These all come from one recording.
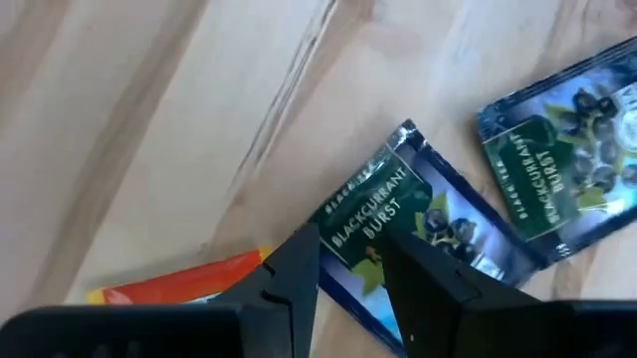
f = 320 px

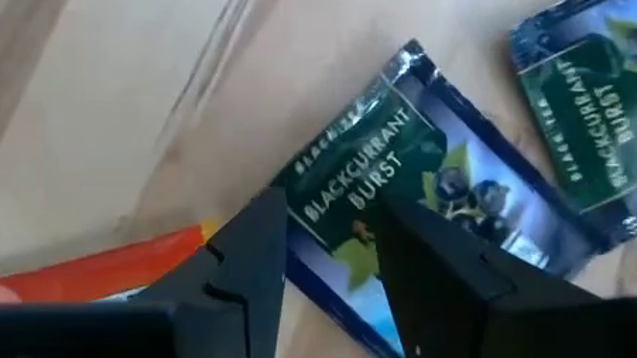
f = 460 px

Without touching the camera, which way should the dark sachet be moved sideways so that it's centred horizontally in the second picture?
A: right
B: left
B
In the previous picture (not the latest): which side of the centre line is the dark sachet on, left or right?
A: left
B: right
B
